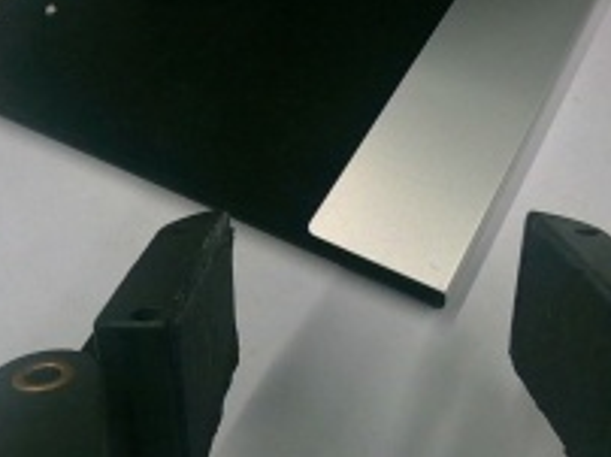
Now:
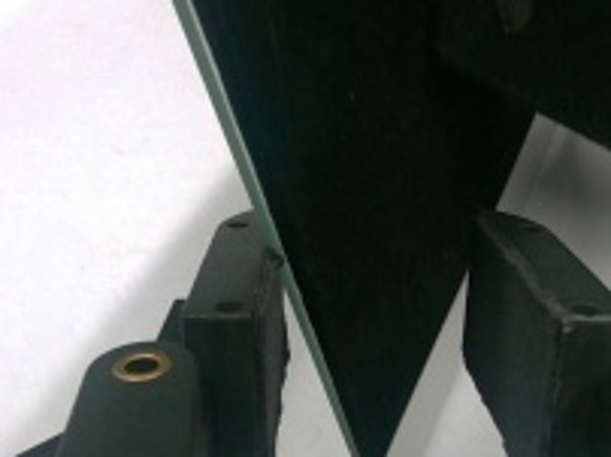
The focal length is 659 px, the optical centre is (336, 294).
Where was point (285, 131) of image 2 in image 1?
moved
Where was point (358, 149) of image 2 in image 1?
moved
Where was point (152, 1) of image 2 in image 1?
out of view
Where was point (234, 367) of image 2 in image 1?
on the gripper
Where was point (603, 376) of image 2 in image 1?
on the gripper
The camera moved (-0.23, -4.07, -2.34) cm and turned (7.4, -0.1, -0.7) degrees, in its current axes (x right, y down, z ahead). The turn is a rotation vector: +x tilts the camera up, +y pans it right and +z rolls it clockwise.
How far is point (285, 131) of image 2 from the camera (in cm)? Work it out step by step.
In image 1: it moved, so can't triangulate
Depth by eye ~ 8.7 cm
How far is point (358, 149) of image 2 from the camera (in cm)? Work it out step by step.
In image 1: it moved, so can't triangulate
Depth by eye ~ 9.7 cm
